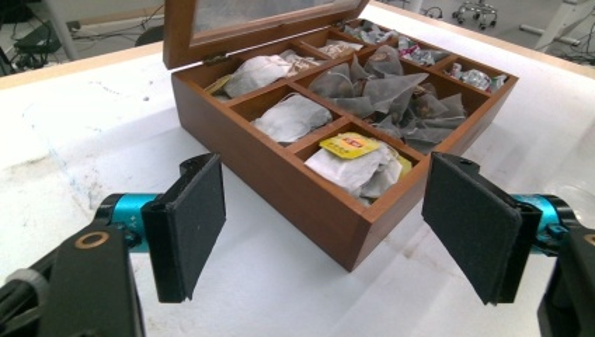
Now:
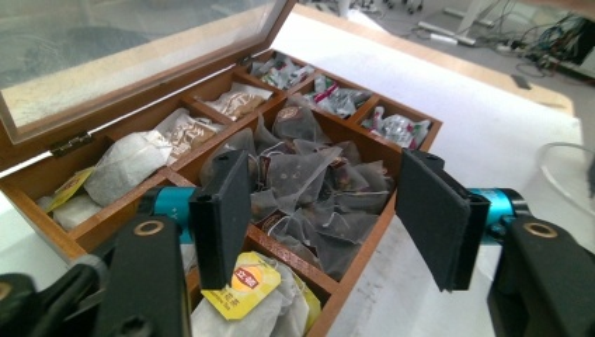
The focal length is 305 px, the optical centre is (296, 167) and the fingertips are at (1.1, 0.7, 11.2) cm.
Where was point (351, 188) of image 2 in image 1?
[431, 115]
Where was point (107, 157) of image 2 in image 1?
[241, 69]
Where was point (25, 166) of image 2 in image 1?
[187, 68]
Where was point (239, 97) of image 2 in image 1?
[335, 47]
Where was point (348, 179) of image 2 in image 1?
[429, 108]
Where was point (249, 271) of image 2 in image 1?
[354, 140]
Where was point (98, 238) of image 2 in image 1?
[241, 110]
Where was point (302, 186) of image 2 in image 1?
[393, 97]
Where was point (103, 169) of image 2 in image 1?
[238, 75]
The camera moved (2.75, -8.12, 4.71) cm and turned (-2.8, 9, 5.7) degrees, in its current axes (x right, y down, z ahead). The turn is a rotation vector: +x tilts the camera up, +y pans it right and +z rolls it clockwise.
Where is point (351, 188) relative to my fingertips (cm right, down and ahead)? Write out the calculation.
Match in image 1: (431, 115)
Lens distortion: small
With the camera's turn undone = (431, 115) rotated by (2.8, -9, -5.7) degrees = (372, 92)
Shift in y = 92 - 188 = -96 px
Pixels from centre = 92 - 167 = -75 px
Depth = (focal length * move down - pixels from centre * move ahead) / shift = (305 * (-8.12) - (-75) * 4.71) / (-96) = (-2476.6 - (-353.25)) / (-96) = -2123.35 / (-96) = 22.1 cm
Right of the camera = (x - centre x) * depth / focal length = (351 - 296) * 22.1 / 305 = 4.0 cm
Down from the camera = (y - centre y) * depth / focal length = (188 - 167) * 22.1 / 305 = 1.5 cm
From the fingertips = (right, down, depth) - fingertips = (4.0, 1.5, 22.1) - (1.1, 0.7, 11.2) = (2.9, 0.8, 10.9) cm
Would the fingertips close on that exact spot? no
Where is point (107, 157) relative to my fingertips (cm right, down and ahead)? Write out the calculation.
Match in image 1: (241, 69)
Lens distortion: small
With the camera's turn undone = (241, 69) rotated by (2.8, -9, -5.7) degrees = (177, 56)
Shift in y = 56 - 157 = -101 px
Pixels from centre = 56 - 167 = -111 px
Depth = (focal length * move down - pixels from centre * move ahead) / shift = (305 * (-8.12) - (-111) * 4.71) / (-101) = (-2476.6 - (-522.81)) / (-101) = -1953.79 / (-101) = 19.3 cm
Right of the camera = (x - centre x) * depth / focal length = (107 - 296) * 19.3 / 305 = -12.0 cm
Down from the camera = (y - centre y) * depth / focal length = (157 - 167) * 19.3 / 305 = -0.6 cm
From the fingertips = (right, down, depth) - fingertips = (-12.0, -0.6, 19.3) - (1.1, 0.7, 11.2) = (-13.1, -1.3, 8.1) cm
Would the fingertips close on that exact spot? no
